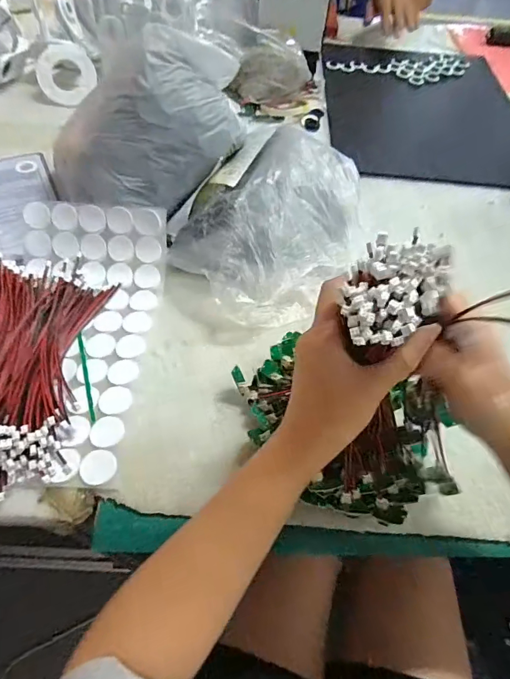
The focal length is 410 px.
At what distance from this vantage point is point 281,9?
709mm

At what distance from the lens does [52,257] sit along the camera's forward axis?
1.535 feet

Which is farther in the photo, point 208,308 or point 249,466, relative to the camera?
point 208,308

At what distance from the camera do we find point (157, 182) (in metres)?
0.46

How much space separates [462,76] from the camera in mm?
816

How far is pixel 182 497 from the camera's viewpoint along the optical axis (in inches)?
13.83

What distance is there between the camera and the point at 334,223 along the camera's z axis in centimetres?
48.1

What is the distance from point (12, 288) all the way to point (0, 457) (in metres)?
0.18

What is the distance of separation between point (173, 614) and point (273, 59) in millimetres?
769

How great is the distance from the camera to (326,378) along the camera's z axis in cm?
25.5

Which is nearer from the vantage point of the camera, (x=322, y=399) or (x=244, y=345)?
(x=322, y=399)

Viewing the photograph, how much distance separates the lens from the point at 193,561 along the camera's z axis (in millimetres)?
293

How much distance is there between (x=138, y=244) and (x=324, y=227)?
213 mm

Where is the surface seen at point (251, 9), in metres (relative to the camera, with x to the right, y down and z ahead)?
(-0.006, -0.569, 0.710)

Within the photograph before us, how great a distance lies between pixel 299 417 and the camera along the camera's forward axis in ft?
0.91

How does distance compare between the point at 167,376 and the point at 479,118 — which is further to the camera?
the point at 479,118

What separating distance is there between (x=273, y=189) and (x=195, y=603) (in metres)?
0.40

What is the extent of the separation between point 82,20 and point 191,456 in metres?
0.80

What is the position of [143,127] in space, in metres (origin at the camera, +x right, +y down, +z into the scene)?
(-0.121, -0.230, 0.448)

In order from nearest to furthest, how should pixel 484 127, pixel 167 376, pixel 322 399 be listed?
1. pixel 322 399
2. pixel 167 376
3. pixel 484 127

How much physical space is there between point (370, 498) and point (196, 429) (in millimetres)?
160

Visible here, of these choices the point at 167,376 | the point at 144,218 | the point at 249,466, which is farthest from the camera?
the point at 144,218

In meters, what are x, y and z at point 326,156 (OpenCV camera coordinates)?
(0.085, -0.219, 0.493)
